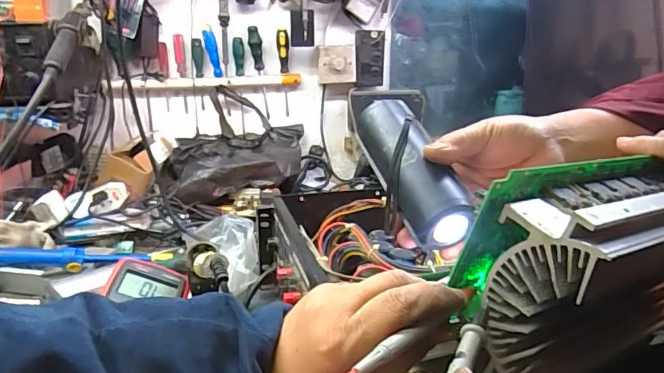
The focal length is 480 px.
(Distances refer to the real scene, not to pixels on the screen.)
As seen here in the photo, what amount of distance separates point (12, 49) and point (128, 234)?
0.365 metres

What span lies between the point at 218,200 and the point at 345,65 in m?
0.437

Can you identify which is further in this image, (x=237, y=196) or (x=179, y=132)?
(x=179, y=132)

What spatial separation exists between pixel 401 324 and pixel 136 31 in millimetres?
979

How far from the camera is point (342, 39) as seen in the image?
117.8 centimetres

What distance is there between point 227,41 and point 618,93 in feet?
2.810

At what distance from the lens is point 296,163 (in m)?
1.096

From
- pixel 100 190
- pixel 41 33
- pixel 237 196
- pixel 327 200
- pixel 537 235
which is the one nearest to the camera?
pixel 537 235

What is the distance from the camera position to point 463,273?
31.7cm

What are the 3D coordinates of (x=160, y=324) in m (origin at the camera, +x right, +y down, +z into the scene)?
(-0.107, 0.087, 0.300)

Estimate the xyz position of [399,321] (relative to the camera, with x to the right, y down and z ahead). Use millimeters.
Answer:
(37, 73, 259)

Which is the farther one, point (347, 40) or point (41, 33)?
point (347, 40)

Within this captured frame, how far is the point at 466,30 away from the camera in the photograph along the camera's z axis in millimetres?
1205

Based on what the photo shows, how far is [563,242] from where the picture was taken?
0.833 feet

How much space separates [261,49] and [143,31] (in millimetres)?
260

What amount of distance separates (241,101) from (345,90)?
0.837 feet

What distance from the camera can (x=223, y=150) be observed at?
1079 mm

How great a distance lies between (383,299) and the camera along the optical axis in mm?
268

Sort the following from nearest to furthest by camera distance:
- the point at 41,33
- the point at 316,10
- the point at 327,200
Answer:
the point at 327,200
the point at 41,33
the point at 316,10

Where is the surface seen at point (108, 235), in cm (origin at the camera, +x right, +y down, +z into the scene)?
(-40.0, 8.8, 85.6)

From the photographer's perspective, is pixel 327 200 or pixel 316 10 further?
pixel 316 10

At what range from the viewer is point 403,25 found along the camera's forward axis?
1.186m

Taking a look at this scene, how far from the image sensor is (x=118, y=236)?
0.865 metres
